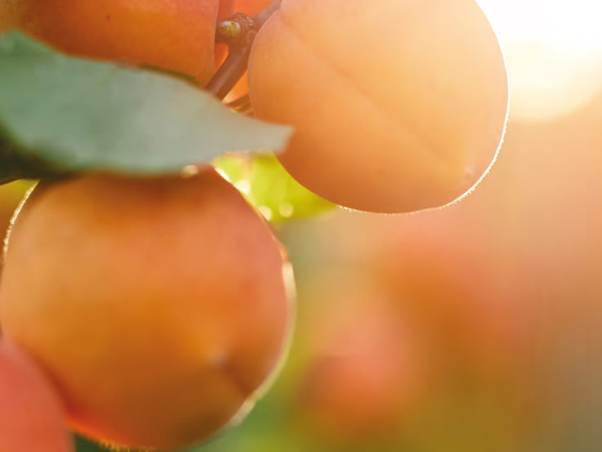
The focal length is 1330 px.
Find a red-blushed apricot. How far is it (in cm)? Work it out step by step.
Location: (147, 304)
Endpoints: (12, 228), (269, 375)
Size in the image = sqrt((269 - 12)^2 + (375 - 228)^2) = 296 px
Physical size ≈ 4.8 cm
Depth = focal length * physical size / size in the image = 1330 * 4.8 / 296 = 21.6 cm
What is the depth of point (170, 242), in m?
0.213
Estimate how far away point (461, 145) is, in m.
0.236
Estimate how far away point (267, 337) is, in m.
0.223
